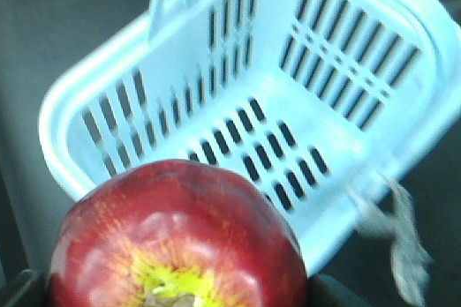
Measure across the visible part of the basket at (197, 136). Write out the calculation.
Physical size ~ 25.9 cm
Opposite edges: (40, 136), (439, 136)
Apparent size = 439 - 40 = 399 px
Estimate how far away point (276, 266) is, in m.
0.104
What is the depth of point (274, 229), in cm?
10.9
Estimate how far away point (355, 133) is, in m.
0.436
